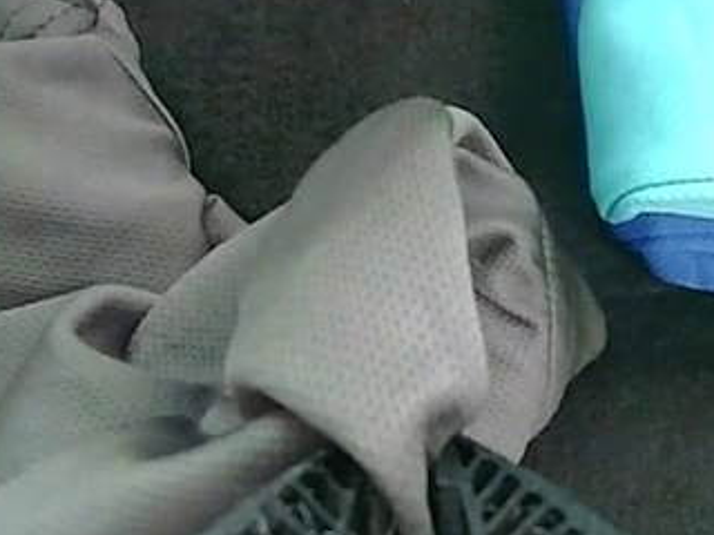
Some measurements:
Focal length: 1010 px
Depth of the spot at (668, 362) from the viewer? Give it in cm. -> I'd estimate 21.2 cm.
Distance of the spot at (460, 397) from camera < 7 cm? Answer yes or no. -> no
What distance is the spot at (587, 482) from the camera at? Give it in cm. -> About 20.8 cm from the camera.
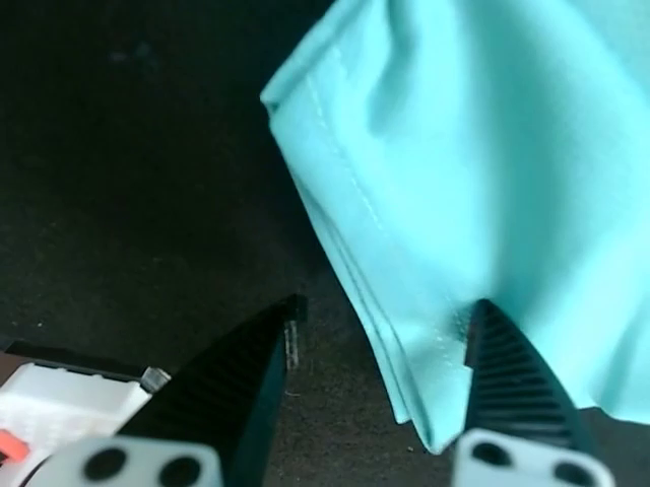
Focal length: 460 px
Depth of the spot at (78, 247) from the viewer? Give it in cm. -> I'd estimate 14.7 cm.
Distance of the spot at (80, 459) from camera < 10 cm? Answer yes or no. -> yes
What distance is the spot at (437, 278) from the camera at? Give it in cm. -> About 13.4 cm from the camera.
